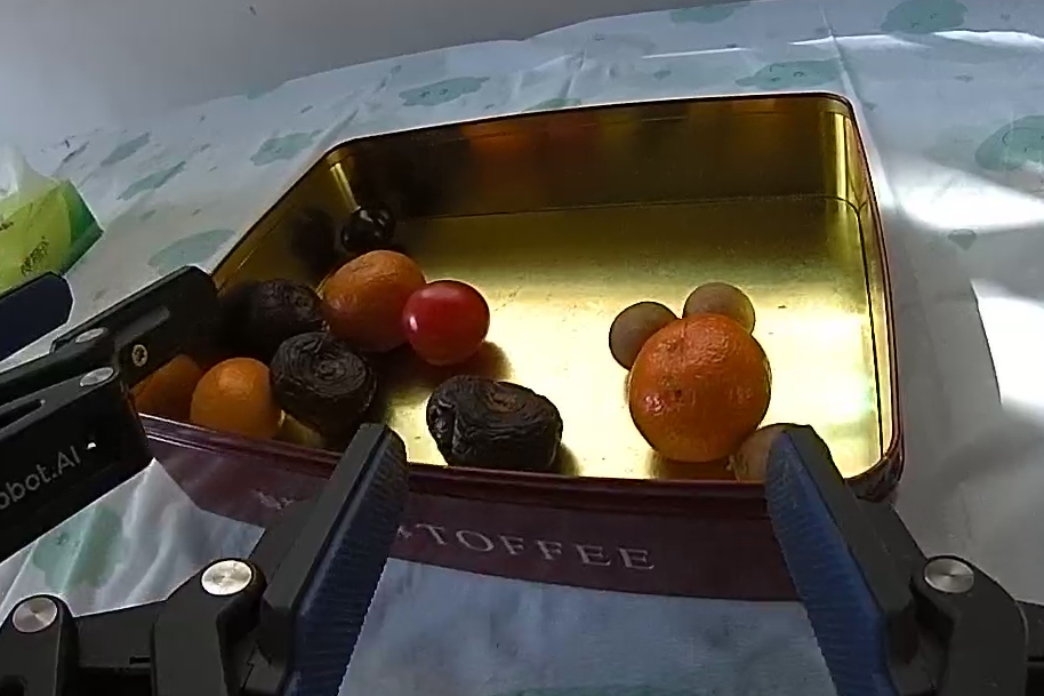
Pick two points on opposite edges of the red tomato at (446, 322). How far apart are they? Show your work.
Real size ≈ 3.0 cm
Endpoints: (402, 322), (488, 322)
Size in pixels = 488 - 402 = 86 px
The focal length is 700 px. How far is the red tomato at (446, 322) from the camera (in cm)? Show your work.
Distance from the camera = focal length · real size / size in pixels = 700 · 3.0 / 86 = 24.4 cm
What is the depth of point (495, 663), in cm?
15.6
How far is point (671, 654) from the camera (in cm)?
14.9
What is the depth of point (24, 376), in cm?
10.0
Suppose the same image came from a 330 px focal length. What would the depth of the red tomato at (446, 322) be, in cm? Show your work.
Distance from the camera = focal length · real size / size in pixels = 330 · 3.0 / 86 = 11.5 cm
